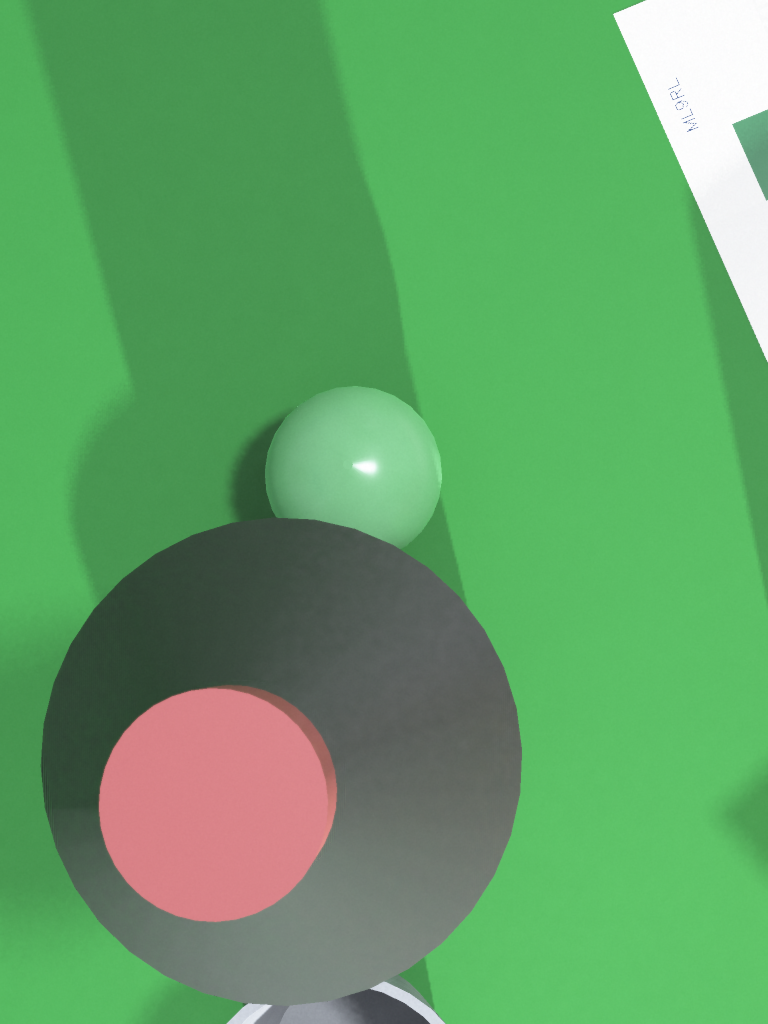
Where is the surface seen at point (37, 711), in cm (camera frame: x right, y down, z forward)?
(-11.7, 6.8, 51.0)

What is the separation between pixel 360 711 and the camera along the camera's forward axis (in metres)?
0.230

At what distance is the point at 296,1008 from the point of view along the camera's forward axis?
19.45 inches

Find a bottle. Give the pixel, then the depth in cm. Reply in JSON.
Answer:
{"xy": [281, 761], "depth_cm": 19.6}

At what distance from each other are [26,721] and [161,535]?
77 millimetres

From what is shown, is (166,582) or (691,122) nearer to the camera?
(166,582)

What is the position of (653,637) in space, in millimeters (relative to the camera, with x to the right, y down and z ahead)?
(90, 42, 503)

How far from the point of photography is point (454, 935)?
0.498 m

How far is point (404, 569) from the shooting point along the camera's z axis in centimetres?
27.1

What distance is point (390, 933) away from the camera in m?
0.254

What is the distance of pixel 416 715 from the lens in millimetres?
243

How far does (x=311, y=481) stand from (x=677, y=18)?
0.213 m

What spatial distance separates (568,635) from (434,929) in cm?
24.8

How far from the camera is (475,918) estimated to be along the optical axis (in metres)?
0.498

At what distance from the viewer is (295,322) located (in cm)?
51.8

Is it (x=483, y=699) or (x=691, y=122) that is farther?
(x=691, y=122)

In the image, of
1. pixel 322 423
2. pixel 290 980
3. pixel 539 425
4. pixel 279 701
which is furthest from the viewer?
pixel 539 425

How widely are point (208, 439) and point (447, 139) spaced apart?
133 millimetres
